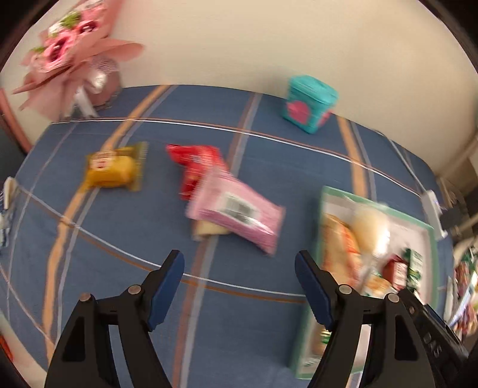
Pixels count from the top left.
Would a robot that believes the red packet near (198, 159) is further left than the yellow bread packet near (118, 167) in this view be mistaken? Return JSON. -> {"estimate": "yes"}
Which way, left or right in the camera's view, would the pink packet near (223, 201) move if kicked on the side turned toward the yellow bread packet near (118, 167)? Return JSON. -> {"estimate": "right"}
